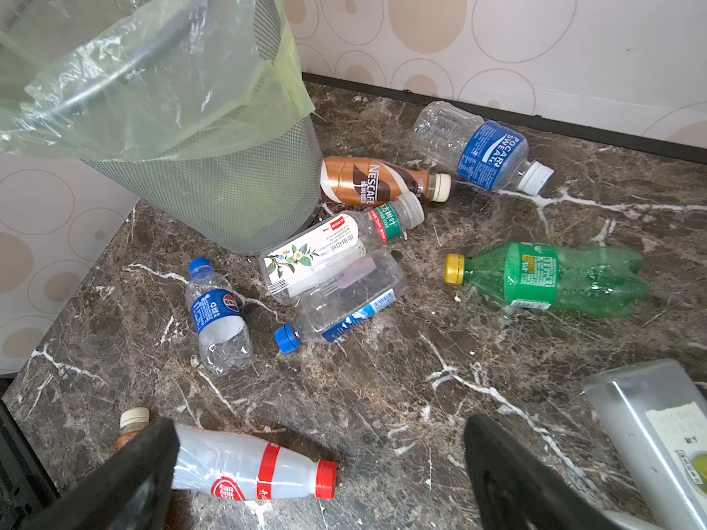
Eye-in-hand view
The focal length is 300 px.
Suppose a robot drags the blue-capped bottle at <211, 299> a little to the left. Relative to the image, is that away from the centre or toward the centre?
Away from the centre
If the camera pans steadily, which direction, left or right, keeps the blue-capped bottle at <211, 299> in view the longest?
Left
If you scatter-plot the objects' pixel coordinates on matplotlib's default y-up axes without inverting them, which of the blue-capped bottle at <211, 299> or the brown bottle at <358, 180> is plotted higher?
The blue-capped bottle
